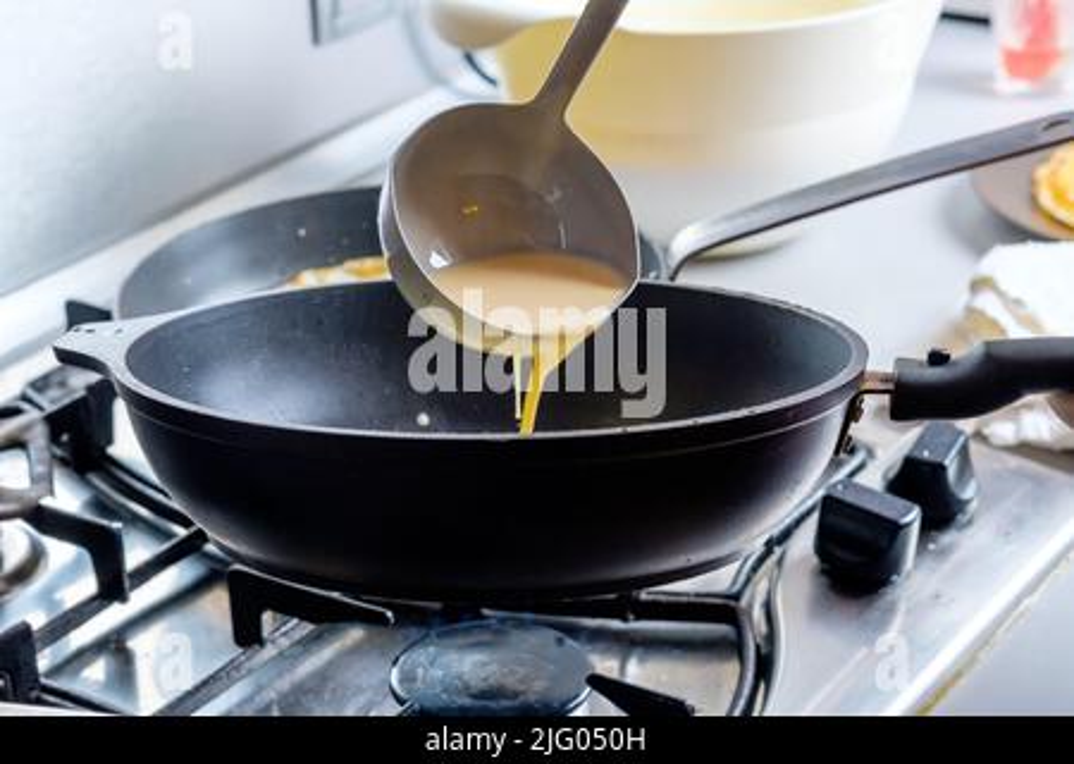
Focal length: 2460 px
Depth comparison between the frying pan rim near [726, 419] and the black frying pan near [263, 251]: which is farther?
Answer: The black frying pan.
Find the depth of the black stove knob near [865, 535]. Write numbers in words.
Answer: Ninety-four centimetres.
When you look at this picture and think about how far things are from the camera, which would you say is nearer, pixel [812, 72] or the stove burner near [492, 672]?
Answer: The stove burner near [492, 672].
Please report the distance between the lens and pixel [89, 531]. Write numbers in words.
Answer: Ninety-three centimetres.
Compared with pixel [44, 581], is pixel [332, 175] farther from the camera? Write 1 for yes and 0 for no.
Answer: 1
